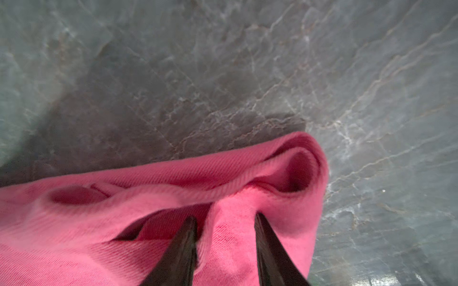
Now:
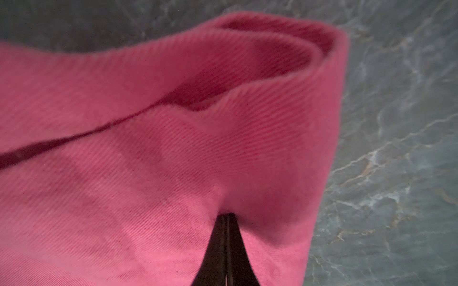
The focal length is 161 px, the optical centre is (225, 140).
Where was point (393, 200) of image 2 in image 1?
[350, 212]
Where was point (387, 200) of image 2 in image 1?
[345, 212]
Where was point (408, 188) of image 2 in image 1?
[359, 204]
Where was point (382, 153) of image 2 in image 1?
[334, 185]
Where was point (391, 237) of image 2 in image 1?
[354, 235]
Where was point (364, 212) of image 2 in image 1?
[330, 221]
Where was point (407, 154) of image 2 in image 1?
[353, 184]
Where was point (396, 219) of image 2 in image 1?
[355, 224]
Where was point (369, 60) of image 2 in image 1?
[313, 134]
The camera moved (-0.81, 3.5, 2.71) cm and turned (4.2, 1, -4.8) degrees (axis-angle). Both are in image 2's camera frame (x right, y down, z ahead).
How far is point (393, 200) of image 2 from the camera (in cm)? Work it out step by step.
Match in image 1: (350, 212)
Lens distortion: small
Corrected for the turn = (350, 212) rotated by (-4.2, -1, 4.8) degrees = (343, 236)
Disparity in x = 343 - 393 = -50 px
Pixels from centre = 343 - 225 = 118 px
Depth = (focal length * move right - pixels from centre * move ahead) / disparity = (161 * (-0.81) - 118 * 2.71) / (-50) = (-130.41 - 319.78) / (-50) = -450.19 / (-50) = 9.0 cm
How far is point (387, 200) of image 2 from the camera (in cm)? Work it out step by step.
Match in image 1: (345, 212)
Lens distortion: small
Corrected for the turn = (345, 212) rotated by (-4.2, -1, 4.8) degrees = (338, 236)
Disparity in x = 338 - 387 = -49 px
Pixels from centre = 338 - 225 = 113 px
Depth = (focal length * move right - pixels from centre * move ahead) / disparity = (161 * (-0.81) - 113 * 2.71) / (-49) = (-130.41 - 306.23) / (-49) = -436.64 / (-49) = 8.9 cm
